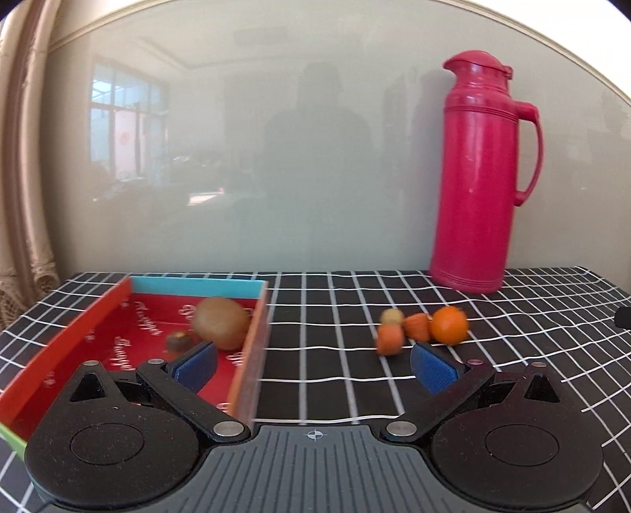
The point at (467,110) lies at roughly 34 cm from the camera.
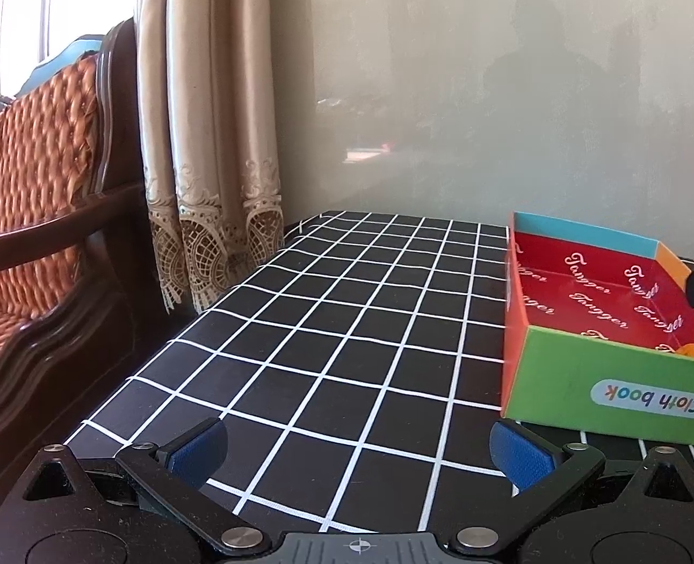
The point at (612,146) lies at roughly 48 cm from the camera.
